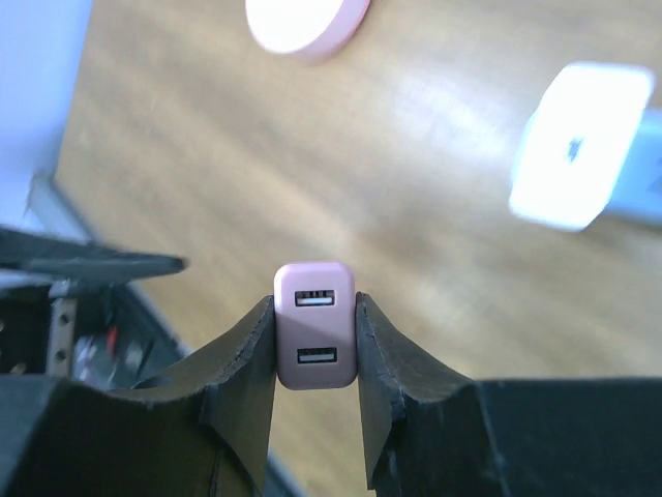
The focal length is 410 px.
Find the distance between the pink plug at 316,357 and the camera. Use millimetres. A rough figure will do. Answer in JSON.

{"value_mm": 89}

Find the distance between pixel 174,44 and the camera. Use millimetres. A rough figure will do. Answer in JSON.

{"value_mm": 424}

Find the distance between pixel 35,338 and the camera. Use millimetres. A rough figure will do. Answer in JSON.

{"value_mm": 221}

Find the distance between pixel 92,40 and the camera. Use millimetres. A rough figure will do. Answer in JSON.

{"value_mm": 521}

